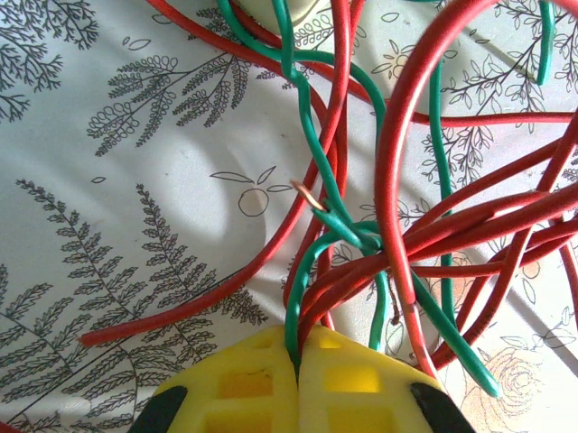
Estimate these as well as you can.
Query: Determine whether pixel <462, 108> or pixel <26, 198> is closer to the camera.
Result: Pixel <26, 198>.
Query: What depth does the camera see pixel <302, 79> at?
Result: 0.103 m.
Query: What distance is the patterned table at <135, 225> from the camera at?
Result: 0.092 m.
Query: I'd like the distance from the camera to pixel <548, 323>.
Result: 0.113 m.
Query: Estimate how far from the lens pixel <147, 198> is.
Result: 0.093 m.
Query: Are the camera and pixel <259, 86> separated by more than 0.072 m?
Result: Yes.
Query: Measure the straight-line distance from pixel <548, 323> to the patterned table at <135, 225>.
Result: 0.130 m.
